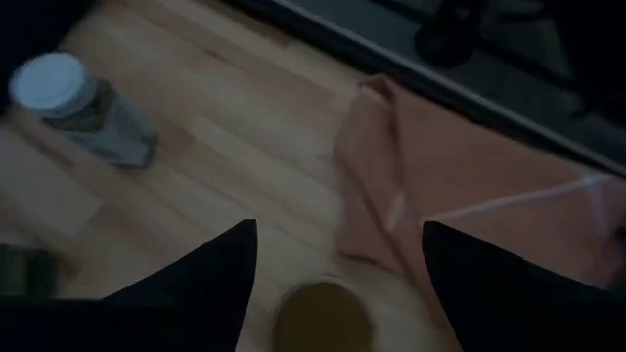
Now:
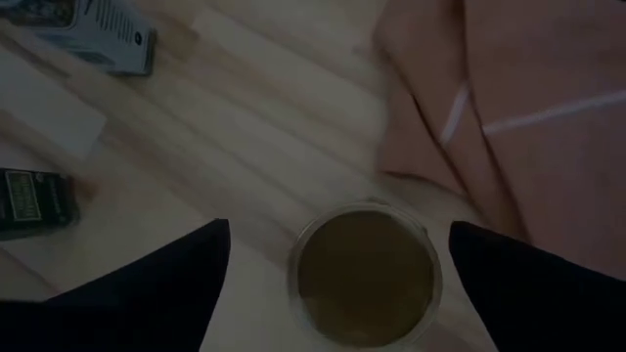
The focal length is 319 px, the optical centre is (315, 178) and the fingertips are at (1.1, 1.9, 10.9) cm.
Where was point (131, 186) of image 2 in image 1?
[115, 263]
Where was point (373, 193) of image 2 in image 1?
[331, 270]
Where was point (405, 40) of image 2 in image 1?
[356, 150]
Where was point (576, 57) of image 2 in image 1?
[484, 170]
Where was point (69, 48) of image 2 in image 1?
[90, 146]
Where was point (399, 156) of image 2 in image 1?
[353, 241]
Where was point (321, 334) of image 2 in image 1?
out of view
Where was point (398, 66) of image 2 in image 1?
[352, 170]
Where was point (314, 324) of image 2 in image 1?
out of view
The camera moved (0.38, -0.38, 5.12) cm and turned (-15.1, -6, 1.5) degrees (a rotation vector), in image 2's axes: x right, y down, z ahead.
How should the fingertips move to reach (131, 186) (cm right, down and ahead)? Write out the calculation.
Same point in image 1: (115, 263)
Lens distortion: small
Corrected for the turn = (115, 263) rotated by (15.1, 6, -1.5) degrees = (166, 179)
Disparity in x = 166 - 131 = 35 px
Pixels from centre = 166 - 315 = -149 px
Depth = (focal length × move right - pixels from centre × move ahead) / disparity = (319 × 0.38 - (-149) × 5.12) / 35 = (121.22 - (-762.88)) / 35 = 884.1 / 35 = 25.3 cm
Right of the camera ≈ -14.8 cm
Down from the camera ≈ 0.6 cm
From the fingertips = (right, down, depth) - fingertips = (-14.8, 0.6, 25.3) - (1.1, 1.9, 10.9) = (-15.9, -1.3, 14.4) cm
Between the fingers? no
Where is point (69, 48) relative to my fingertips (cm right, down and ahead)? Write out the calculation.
Same point in image 1: (90, 146)
Lens distortion: small
Corrected for the turn = (90, 146) rotated by (15.1, 6, -1.5) degrees = (124, 68)
Disparity in x = 124 - 69 = 55 px
Pixels from centre = 124 - 315 = -191 px
Depth = (focal length × move right - pixels from centre × move ahead) / disparity = (319 × 0.38 - (-191) × 5.12) / 55 = (121.22 - (-977.92)) / 55 = 1099.14 / 55 = 20.0 cm
Right of the camera ≈ -15.7 cm
Down from the camera ≈ -8.3 cm
From the fingertips = (right, down, depth) - fingertips = (-15.7, -8.3, 20.0) - (1.1, 1.9, 10.9) = (-16.8, -10.2, 9.1) cm
Between the fingers? no
